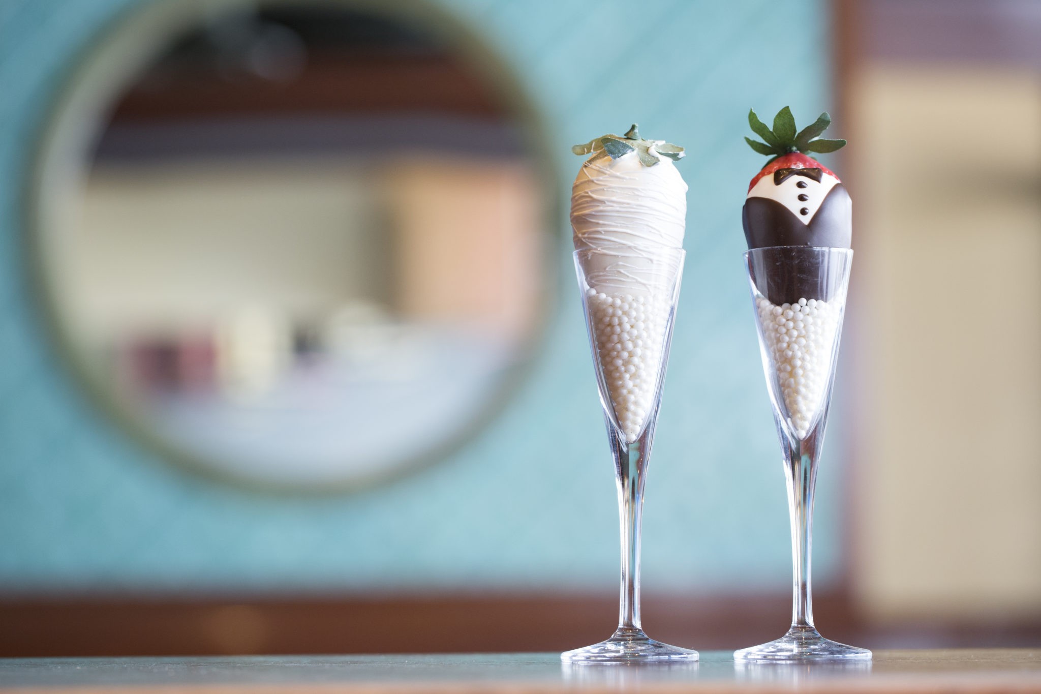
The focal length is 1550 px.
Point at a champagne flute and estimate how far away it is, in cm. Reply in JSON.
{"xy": [630, 408], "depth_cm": 70.4}
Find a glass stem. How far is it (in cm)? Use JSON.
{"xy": [630, 516], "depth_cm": 69.5}
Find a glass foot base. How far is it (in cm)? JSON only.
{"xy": [629, 651], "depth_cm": 68.2}
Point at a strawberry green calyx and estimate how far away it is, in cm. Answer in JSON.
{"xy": [632, 145], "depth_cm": 72.0}
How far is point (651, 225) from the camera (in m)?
0.703
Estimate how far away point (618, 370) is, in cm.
70.3
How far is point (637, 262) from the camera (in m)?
0.699
